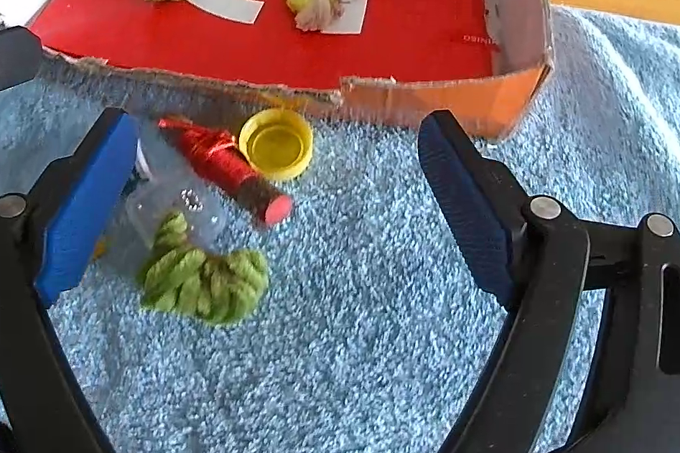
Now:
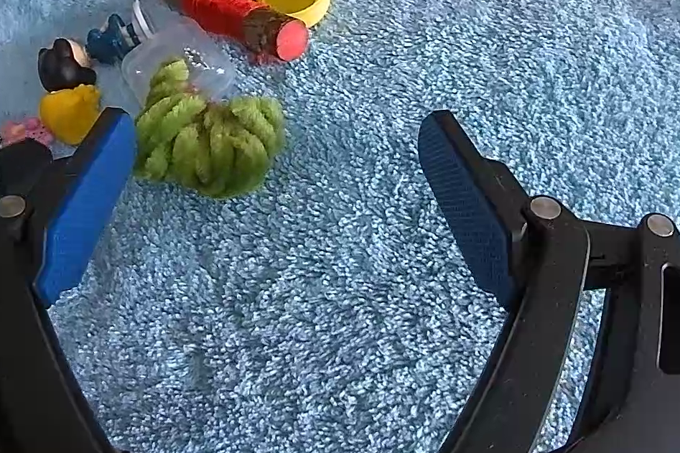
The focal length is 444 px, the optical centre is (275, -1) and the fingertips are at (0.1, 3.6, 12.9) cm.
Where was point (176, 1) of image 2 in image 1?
[173, 142]
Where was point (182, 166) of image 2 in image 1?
[187, 305]
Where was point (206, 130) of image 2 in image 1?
[207, 278]
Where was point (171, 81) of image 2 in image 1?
[174, 234]
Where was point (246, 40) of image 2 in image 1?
[238, 201]
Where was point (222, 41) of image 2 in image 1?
[216, 190]
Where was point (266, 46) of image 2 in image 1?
[256, 213]
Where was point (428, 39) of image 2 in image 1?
[395, 197]
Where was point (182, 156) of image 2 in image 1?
[187, 298]
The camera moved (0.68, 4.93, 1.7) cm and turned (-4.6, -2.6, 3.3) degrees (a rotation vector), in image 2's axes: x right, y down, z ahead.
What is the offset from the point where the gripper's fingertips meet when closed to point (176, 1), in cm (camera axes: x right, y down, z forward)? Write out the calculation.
In image 1: (173, 142)
Lens distortion: too large to triangulate
Estimated depth ≈ 17.1 cm
Right of the camera = (x - centre x) * depth / focal length = (176 - 275) * 17.1 / 444 = -3.8 cm
Down from the camera = (y - centre y) * depth / focal length = (1 - (-1)) * 17.1 / 444 = 0.1 cm
From the fingertips = (right, down, depth) - fingertips = (-3.8, 0.1, 17.1) - (0.1, 3.6, 12.9) = (-3.9, -3.5, 4.2) cm
Is that point where the fingertips would close? no
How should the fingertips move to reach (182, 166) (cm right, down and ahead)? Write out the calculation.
In image 1: (187, 305)
Lens distortion: too large to triangulate
Estimated depth ≈ 11.5 cm
Right of the camera ≈ -2.6 cm
Down from the camera ≈ 4.6 cm
From the fingertips = (right, down, depth) - fingertips = (-2.6, 4.6, 11.5) - (0.1, 3.6, 12.9) = (-2.7, 1.0, -1.4) cm
Is that point where the fingertips would close? maybe
